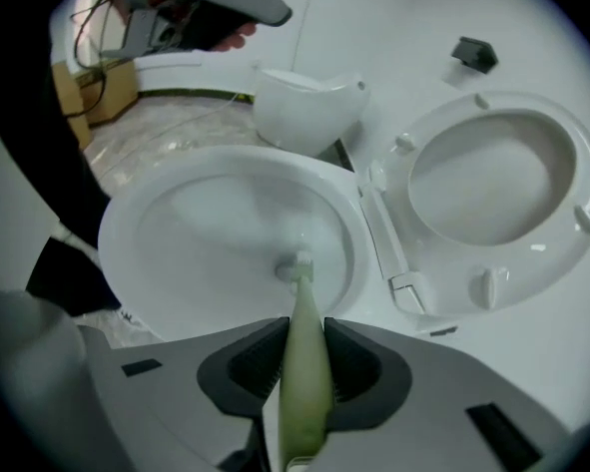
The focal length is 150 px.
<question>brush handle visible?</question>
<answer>yes</answer>
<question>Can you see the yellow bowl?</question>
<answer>no</answer>
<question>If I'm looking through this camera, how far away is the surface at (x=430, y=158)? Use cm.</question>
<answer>19.9</answer>
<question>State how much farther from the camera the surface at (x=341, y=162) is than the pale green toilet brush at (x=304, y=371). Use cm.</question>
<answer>108.7</answer>
